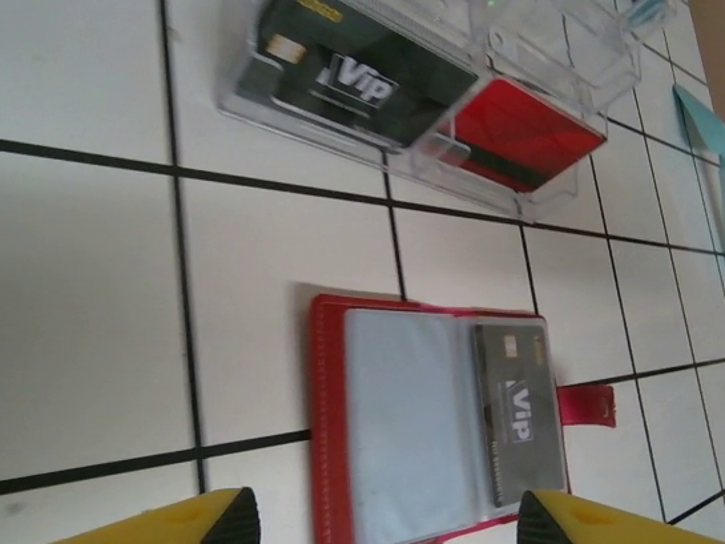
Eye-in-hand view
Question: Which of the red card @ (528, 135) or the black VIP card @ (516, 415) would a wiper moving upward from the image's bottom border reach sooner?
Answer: the black VIP card

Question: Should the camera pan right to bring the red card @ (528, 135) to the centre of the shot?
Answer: yes

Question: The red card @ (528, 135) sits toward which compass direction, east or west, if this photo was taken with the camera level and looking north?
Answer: east

